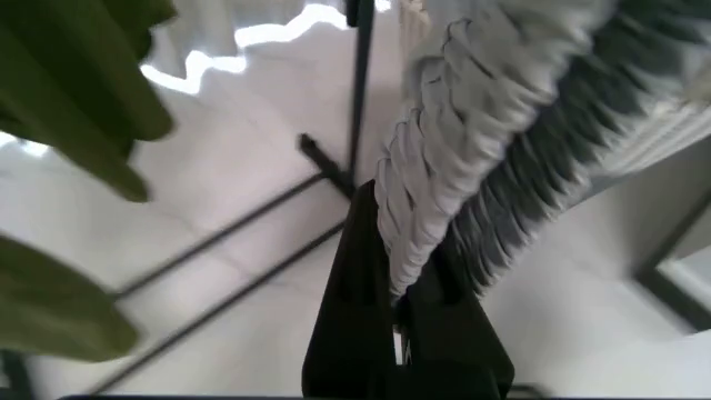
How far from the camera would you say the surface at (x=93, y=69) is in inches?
12.5 inches
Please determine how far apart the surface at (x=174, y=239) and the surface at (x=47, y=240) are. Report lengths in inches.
10.9 inches
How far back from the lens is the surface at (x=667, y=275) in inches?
30.0 inches
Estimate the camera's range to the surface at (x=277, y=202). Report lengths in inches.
33.3 inches
